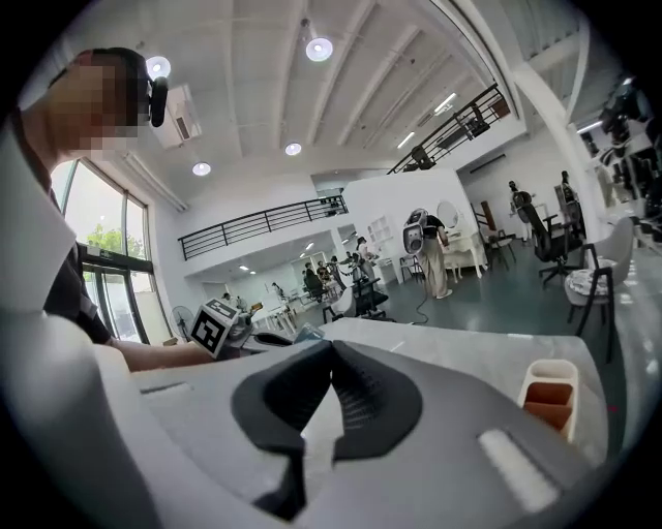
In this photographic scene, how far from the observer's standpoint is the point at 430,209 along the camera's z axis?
3128 millimetres

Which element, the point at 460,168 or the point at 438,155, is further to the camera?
the point at 438,155

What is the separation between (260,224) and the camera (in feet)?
16.967

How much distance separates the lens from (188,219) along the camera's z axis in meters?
4.358

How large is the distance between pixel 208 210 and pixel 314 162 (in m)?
4.668

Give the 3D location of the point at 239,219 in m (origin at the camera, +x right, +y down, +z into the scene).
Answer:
(-3.218, -1.526, 4.903)

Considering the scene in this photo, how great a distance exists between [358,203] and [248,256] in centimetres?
431.7

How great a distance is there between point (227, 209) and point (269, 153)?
293.1 cm

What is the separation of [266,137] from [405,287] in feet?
22.686

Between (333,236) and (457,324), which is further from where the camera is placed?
(333,236)

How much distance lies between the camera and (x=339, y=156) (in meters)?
6.473

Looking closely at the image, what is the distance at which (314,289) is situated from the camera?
5116mm

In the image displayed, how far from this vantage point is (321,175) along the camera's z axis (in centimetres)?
652.7

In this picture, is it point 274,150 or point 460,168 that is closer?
point 460,168

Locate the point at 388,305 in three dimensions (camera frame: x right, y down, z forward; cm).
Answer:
(114.8, 85.6, 300.5)

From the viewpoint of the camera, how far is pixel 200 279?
16.553 ft

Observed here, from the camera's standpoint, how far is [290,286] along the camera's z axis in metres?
7.877

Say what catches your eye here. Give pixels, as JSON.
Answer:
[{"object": "organizer", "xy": [550, 398]}]
